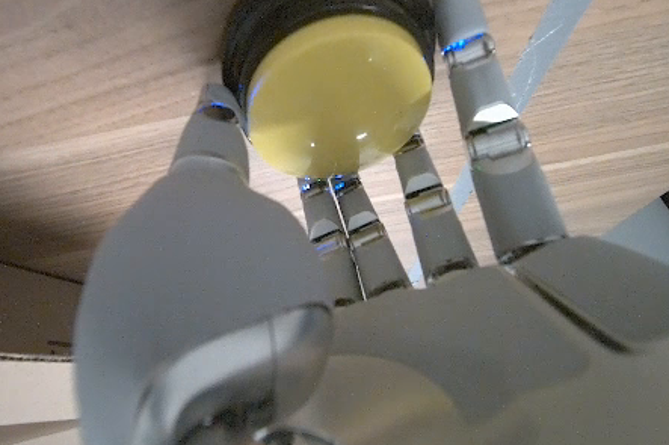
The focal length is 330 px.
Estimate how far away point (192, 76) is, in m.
0.142
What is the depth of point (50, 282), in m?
0.269
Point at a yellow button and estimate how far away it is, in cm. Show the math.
Pixel: (340, 85)
Edge pixels: (302, 29), (369, 163)
Span in pixels = sqrt((369 - 302)^2 + (163 - 29)^2) = 150 px
Physical span: about 5.6 cm
Depth = focal length * physical span / span in pixels = 330 * 5.6 / 150 = 12.3 cm
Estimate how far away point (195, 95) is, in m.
0.151
